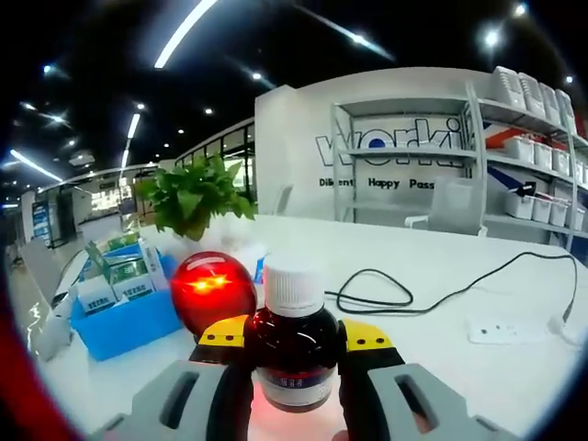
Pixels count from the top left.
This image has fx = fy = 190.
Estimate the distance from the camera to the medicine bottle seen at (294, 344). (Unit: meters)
0.075 m
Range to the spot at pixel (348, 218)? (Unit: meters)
2.487 m
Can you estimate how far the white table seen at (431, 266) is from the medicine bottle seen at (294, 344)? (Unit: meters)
0.450 m
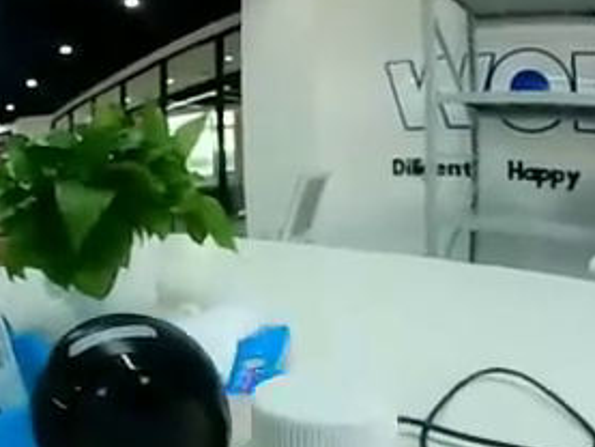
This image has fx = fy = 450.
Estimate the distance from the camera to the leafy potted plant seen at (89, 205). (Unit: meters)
0.460 m
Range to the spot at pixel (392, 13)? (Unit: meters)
2.612 m
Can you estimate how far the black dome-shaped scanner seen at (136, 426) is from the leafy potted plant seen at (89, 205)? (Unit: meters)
0.366 m
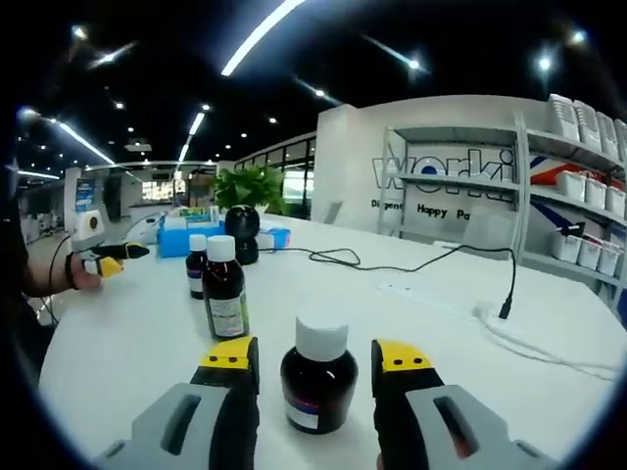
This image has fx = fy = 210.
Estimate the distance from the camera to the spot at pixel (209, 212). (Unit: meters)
0.573 m
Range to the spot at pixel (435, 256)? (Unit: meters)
0.641 m
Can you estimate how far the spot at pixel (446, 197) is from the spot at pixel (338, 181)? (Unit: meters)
1.644 m
